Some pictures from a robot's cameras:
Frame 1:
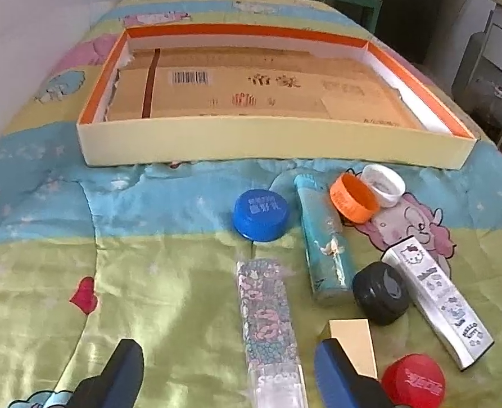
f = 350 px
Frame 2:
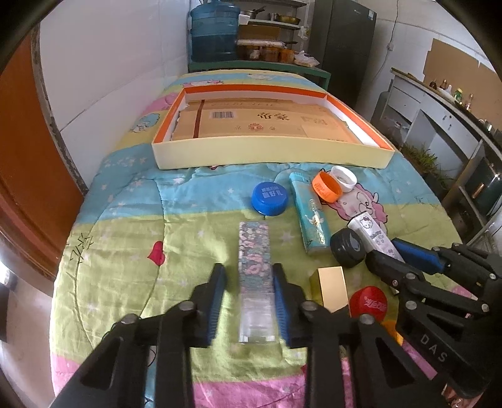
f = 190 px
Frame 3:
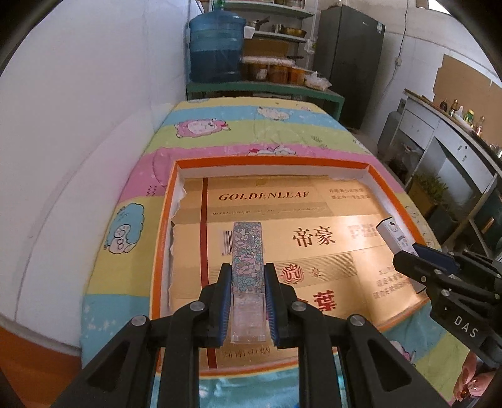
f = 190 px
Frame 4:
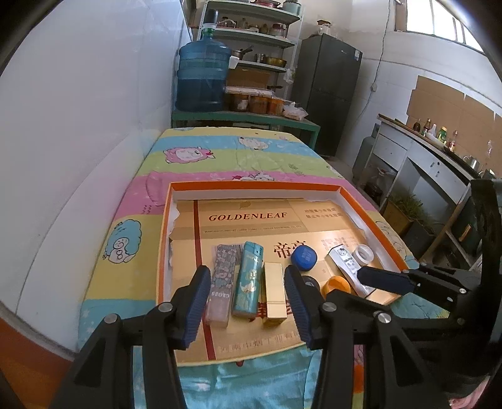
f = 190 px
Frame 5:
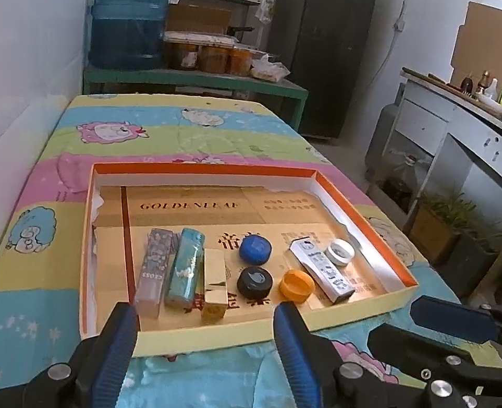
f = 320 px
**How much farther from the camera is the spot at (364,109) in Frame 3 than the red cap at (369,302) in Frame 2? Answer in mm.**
1531

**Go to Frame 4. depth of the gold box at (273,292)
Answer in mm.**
165

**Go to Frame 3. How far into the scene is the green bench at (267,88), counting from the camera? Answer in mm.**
754

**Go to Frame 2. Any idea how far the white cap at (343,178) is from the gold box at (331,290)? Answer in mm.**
134

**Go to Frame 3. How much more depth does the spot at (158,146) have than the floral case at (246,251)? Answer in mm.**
199

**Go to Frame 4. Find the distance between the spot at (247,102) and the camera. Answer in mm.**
887

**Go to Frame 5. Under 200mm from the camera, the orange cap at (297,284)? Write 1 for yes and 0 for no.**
0

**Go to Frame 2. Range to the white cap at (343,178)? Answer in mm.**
190

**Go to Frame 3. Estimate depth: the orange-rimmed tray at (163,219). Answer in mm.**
165

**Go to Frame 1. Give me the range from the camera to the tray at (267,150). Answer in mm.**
225

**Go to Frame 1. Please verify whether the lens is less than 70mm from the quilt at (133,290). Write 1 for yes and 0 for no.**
0

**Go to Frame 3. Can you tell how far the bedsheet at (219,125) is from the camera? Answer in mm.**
381

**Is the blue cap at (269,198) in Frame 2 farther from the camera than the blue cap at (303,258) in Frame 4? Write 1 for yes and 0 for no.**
0

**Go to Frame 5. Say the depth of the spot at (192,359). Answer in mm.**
200

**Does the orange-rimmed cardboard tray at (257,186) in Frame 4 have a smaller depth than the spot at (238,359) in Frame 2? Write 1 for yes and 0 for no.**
0

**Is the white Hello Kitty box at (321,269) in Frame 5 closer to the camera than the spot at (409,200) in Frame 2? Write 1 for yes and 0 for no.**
0

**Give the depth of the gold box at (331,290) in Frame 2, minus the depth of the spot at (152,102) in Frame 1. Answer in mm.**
-161

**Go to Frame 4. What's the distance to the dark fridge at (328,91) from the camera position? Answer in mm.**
1573

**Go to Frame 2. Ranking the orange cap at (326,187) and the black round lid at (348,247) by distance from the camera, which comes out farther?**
orange cap

